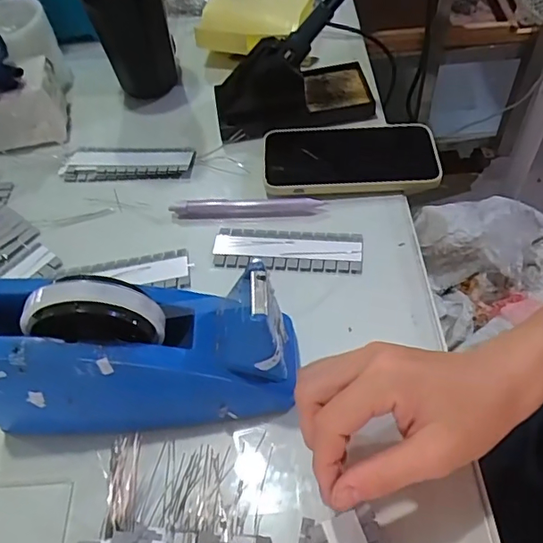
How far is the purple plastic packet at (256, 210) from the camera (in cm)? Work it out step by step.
Edge pixels: (169, 210), (323, 207)
Actual size ≈ 13.9 cm
Apparent size = √((323 − 169)² + (210 − 207)²) = 154 px
Focal length ≈ 520 px
Depth = focal length × actual size ÷ apparent size = 520 × 13.9 ÷ 154 = 46.9 cm
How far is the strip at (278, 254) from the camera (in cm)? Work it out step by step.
Edge pixels: (213, 247), (362, 255)
Actual size ≈ 12.7 cm
Apparent size = √((362 − 213)² + (255 − 247)²) = 149 px
Depth = focal length × actual size ÷ apparent size = 520 × 12.7 ÷ 149 = 44.3 cm
